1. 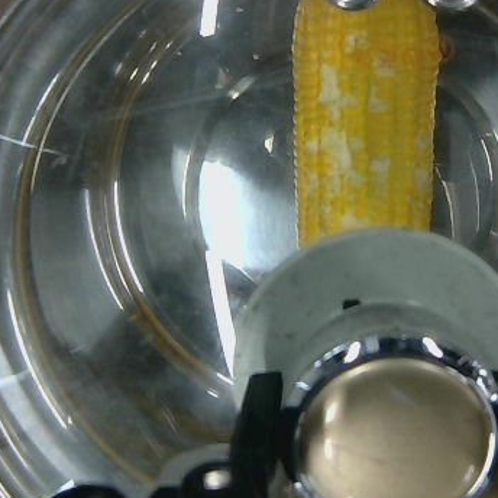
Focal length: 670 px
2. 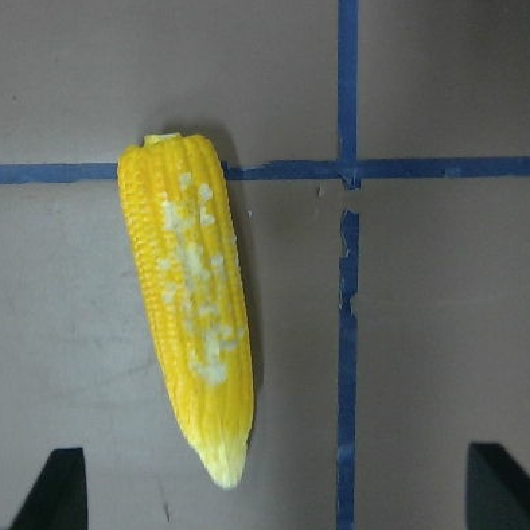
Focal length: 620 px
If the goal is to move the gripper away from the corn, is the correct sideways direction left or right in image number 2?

right

